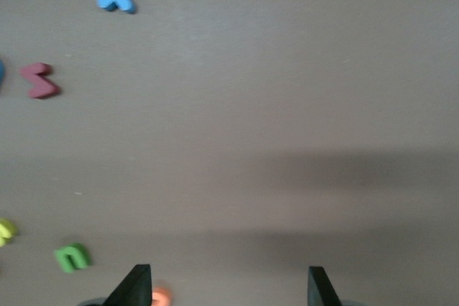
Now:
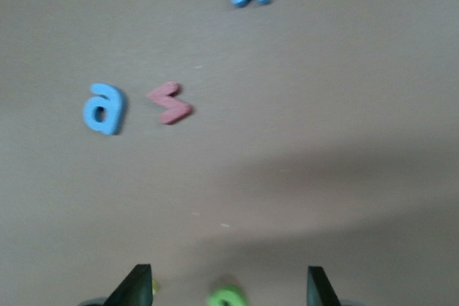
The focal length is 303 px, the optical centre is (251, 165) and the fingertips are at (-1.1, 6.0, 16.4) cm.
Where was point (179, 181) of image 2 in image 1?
[43, 149]
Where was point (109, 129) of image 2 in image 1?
out of view
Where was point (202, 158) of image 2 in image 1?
[65, 133]
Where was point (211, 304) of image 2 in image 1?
[57, 256]
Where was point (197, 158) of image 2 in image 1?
[60, 132]
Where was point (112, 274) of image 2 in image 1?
out of view
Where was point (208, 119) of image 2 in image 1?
[75, 101]
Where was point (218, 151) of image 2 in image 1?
[79, 130]
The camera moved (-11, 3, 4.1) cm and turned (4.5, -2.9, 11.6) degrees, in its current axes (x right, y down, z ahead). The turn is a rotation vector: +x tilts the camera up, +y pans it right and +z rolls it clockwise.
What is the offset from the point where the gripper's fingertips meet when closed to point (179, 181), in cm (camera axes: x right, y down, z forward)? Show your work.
Match in image 1: (43, 149)
Lens distortion: small
With the camera's turn undone = (43, 149) rotated by (-4.5, 2.9, -11.6) degrees = (67, 212)
Disparity in x = 67 − 179 = -112 px
Pixels from centre = 67 − 251 = -184 px
Depth = (focal length × move right − pixels from centre × move ahead) ÷ disparity = (303 × (-11) − (-184) × 4.1) ÷ (-112) = (-3333 − (-754.4)) ÷ (-112) = -2578.6 ÷ (-112) = 23.0 cm
Right of the camera = (x − centre x) × depth ÷ focal length = (179 − 251) × 23.0 ÷ 303 = -5.5 cm
Down from the camera = (y − centre y) × depth ÷ focal length = (181 − 165) × 23.0 ÷ 303 = 1.2 cm
Offset = (right, down, depth) − fingertips = (-5.5, 1.2, 23.0) − (-1.1, 6.0, 16.4) = (-4.4, -4.8, 6.6) cm
Is that point where the fingertips would close? no
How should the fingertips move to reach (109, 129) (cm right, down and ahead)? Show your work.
Match in image 1: out of view, so can't triangulate
Estimated depth ≈ 21.3 cm
Right of the camera = (x − centre x) × depth ÷ focal length = (109 − 251) × 21.3 ÷ 303 = -10.0 cm
Down from the camera = (y − centre y) × depth ÷ focal length = (129 − 165) × 21.3 ÷ 303 = -2.5 cm
Offset = (right, down, depth) − fingertips = (-10.0, -2.5, 21.3) − (-1.1, 6.0, 16.4) = (-8.9, -8.5, 4.9) cm
Is that point where the fingertips would close? no
